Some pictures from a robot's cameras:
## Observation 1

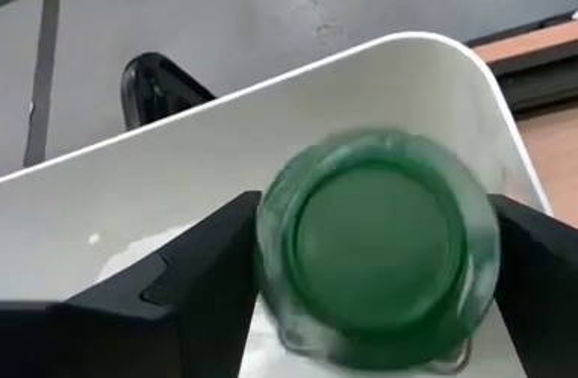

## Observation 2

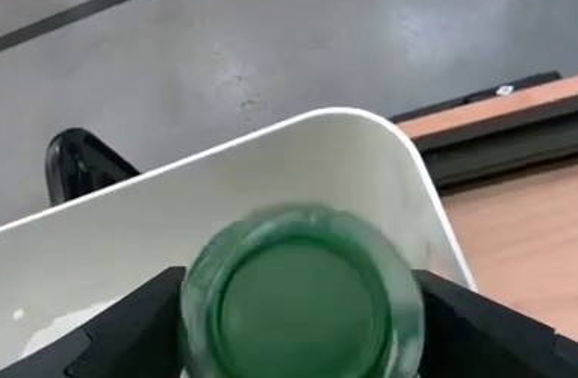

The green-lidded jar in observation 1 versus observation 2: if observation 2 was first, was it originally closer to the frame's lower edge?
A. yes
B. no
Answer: A
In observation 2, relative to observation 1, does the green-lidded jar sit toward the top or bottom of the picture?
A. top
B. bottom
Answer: B
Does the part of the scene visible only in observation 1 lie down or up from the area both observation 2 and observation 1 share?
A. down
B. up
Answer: A
